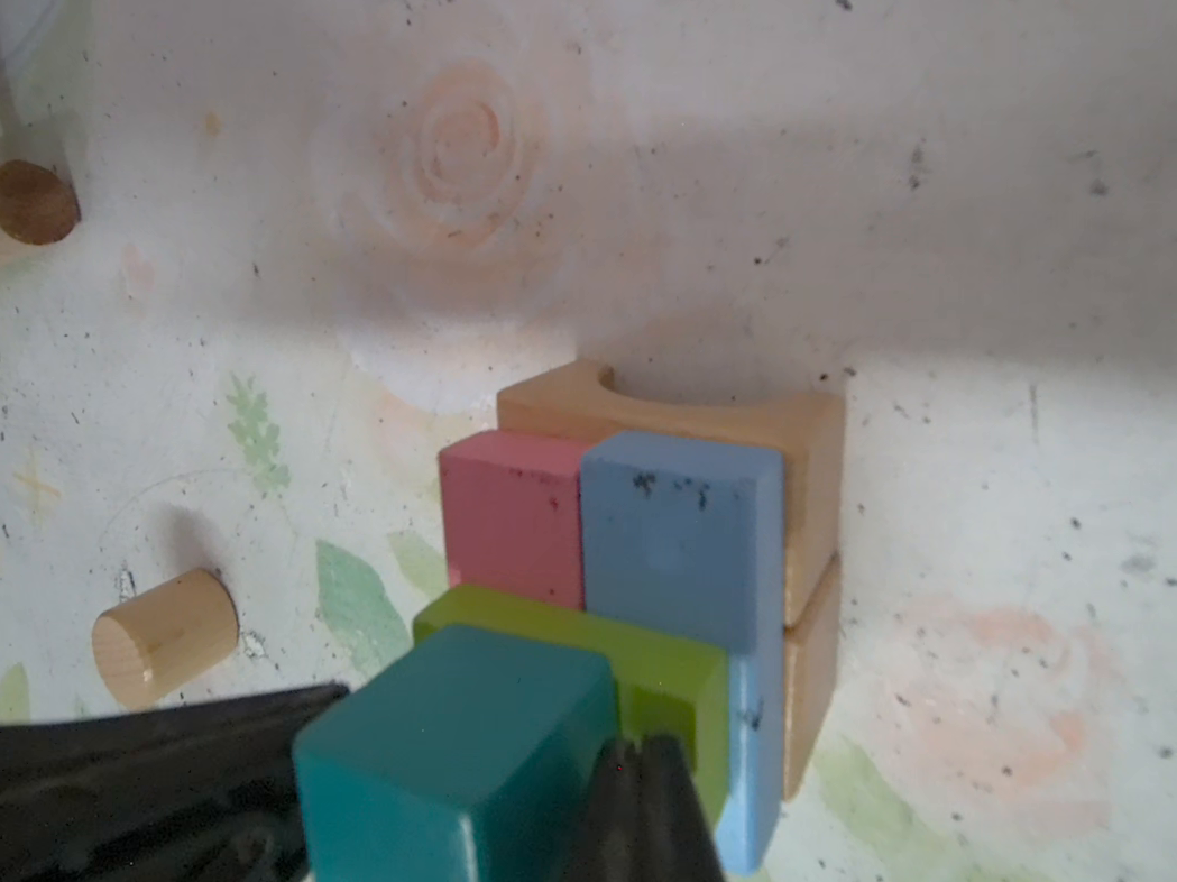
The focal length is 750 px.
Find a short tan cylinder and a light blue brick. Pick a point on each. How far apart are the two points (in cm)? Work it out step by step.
Short tan cylinder: at (169, 634), depth: about 22.8 cm
Light blue brick: at (678, 503), depth: about 10.9 cm
Offset across the image: about 15.9 cm
Depth offset = 22.8 - 10.9 = 11.9 cm
Straight-line distance = sqrt(offset across the image^2 + depth offset^2) = sqrt(15.9^2 + 11.9^2) = 19.9 cm
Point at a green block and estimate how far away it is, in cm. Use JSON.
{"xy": [671, 671], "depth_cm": 10.5}
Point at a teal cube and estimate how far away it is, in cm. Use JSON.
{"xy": [447, 765], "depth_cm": 8.5}
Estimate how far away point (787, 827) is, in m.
0.163
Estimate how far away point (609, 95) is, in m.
0.153
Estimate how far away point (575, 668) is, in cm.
10.2
